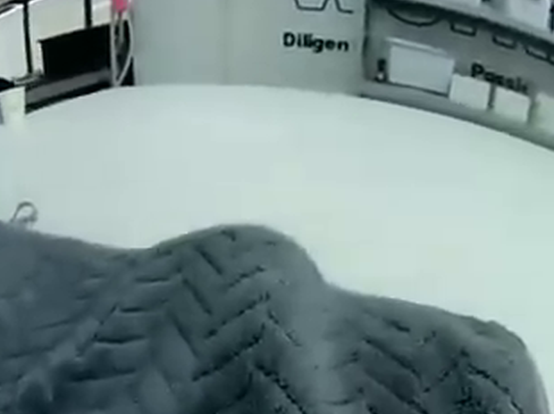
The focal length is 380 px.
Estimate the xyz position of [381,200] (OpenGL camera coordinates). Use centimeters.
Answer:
(9.1, 0.8, -32.4)

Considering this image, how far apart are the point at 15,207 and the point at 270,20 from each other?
258.4 cm

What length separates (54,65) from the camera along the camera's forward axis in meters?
3.241

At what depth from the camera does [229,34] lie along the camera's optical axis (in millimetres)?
2569

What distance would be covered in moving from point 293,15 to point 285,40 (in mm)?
203

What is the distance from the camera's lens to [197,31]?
256.5cm

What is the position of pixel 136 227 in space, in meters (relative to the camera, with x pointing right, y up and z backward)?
(-0.099, -0.012, -0.255)

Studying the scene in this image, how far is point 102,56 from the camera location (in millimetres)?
3067

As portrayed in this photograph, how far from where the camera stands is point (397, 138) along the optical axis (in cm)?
56.1

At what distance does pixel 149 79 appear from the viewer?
275.1cm

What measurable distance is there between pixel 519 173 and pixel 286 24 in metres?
2.356

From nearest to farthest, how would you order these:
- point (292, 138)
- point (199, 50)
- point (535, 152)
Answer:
point (292, 138) → point (535, 152) → point (199, 50)

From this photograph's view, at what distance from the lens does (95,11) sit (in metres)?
3.223

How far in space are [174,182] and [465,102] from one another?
211.0cm

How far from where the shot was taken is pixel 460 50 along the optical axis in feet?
7.279

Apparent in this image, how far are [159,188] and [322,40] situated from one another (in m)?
2.486

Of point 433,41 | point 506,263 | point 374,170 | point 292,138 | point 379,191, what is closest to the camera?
point 506,263

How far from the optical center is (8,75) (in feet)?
12.279

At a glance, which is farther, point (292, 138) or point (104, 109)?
point (104, 109)

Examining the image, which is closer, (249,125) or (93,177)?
(93,177)

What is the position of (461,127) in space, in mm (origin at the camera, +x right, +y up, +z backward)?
(412, 196, -767)

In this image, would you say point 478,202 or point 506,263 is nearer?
point 506,263
